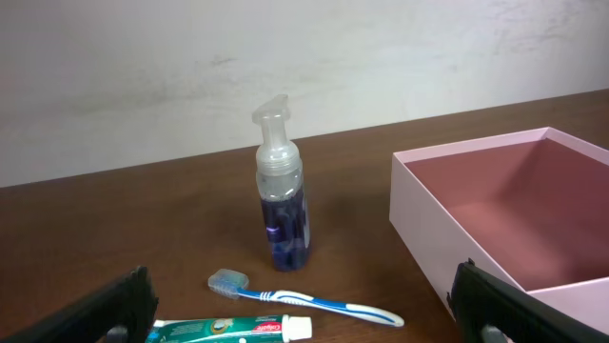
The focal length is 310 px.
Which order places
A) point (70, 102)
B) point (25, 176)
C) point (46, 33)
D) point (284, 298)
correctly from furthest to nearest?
point (25, 176) → point (70, 102) → point (46, 33) → point (284, 298)

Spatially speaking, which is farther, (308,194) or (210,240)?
(308,194)

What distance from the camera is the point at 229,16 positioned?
514 mm

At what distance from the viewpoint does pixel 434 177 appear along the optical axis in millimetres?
356

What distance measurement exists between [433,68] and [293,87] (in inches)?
11.10

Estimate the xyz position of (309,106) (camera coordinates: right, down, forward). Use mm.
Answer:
(9, -129, 609)

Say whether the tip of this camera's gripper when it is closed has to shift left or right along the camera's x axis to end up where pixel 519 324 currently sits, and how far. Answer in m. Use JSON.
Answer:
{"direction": "right", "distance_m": 0.048}

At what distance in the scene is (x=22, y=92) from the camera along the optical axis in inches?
20.48

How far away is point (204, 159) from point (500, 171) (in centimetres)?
48.8

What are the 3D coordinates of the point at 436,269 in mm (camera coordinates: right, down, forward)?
(118, 88, 278)

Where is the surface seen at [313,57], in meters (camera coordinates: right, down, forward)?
(0.015, -0.210, 0.567)

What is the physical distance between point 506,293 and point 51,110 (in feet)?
2.285

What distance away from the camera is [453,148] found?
0.344 metres

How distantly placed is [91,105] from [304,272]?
494 mm

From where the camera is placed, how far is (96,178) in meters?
0.571

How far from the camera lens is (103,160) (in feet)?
1.964

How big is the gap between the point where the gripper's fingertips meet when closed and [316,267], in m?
0.244

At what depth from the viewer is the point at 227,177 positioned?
20.54 inches

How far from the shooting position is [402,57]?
59.3 centimetres

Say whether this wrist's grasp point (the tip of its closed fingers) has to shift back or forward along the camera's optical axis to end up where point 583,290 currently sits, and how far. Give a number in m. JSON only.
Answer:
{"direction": "forward", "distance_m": 0.081}

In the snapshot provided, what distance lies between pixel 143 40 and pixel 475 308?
590 millimetres

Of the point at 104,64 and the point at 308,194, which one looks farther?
the point at 104,64

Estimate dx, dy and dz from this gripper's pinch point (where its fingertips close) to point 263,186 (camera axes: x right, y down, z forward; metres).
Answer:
(-0.037, -0.021, 0.185)

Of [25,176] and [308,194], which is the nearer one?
[308,194]

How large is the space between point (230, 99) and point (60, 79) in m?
0.284

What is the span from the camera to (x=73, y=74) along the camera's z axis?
51.8 centimetres

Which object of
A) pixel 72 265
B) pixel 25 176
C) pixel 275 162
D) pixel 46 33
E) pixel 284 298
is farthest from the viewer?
pixel 25 176
